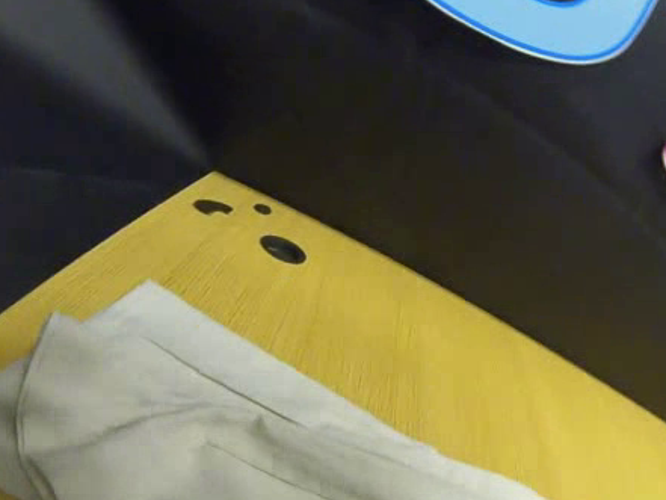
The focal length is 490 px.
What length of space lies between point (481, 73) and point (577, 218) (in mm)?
235

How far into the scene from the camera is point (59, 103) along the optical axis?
0.517 meters

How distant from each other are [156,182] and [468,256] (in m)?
0.442

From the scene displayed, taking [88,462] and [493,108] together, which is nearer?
[88,462]

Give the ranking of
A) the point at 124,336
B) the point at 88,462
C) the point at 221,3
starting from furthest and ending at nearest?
the point at 221,3
the point at 124,336
the point at 88,462

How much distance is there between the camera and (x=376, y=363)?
426 mm

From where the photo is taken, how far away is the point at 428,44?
49.0 cm

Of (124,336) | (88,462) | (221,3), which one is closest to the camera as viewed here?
(88,462)

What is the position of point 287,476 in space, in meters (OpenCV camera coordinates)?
(-0.023, 0.152, 0.257)

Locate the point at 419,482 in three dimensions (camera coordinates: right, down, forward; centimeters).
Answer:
(6.8, 18.2, 30.3)

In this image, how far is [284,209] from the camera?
670 mm

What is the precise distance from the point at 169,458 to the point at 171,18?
0.526 meters

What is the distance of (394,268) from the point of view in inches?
26.23

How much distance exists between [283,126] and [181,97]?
5.40 inches

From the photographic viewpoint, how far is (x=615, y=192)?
1.744 feet

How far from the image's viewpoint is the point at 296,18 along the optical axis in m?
0.485

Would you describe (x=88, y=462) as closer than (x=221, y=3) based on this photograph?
Yes

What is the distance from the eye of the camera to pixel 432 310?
599 mm

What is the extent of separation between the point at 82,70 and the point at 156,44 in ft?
0.324

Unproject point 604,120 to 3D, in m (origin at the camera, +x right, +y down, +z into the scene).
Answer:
(0.325, -0.184, 0.490)

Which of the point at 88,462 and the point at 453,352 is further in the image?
the point at 453,352

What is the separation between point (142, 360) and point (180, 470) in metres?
0.095

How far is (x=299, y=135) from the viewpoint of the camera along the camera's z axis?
1.945ft
